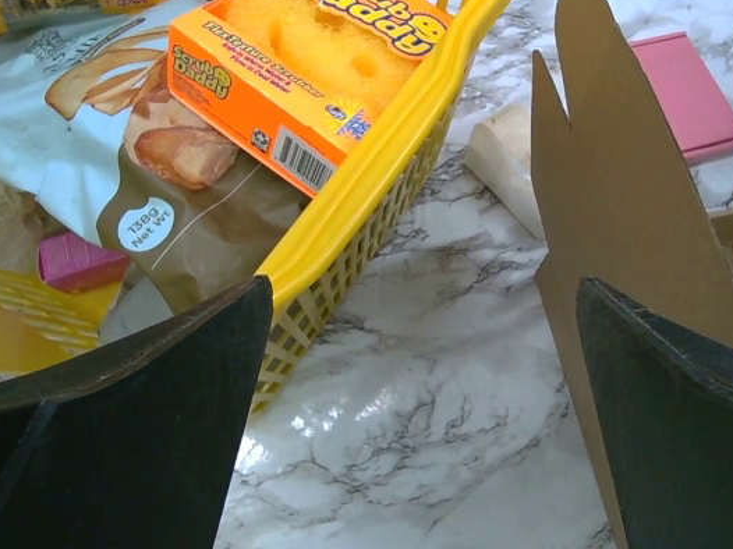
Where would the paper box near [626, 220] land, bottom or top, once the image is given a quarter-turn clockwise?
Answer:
Bottom
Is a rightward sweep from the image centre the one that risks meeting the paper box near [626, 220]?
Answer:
Yes
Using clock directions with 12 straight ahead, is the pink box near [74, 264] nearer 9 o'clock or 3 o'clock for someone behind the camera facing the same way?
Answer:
9 o'clock
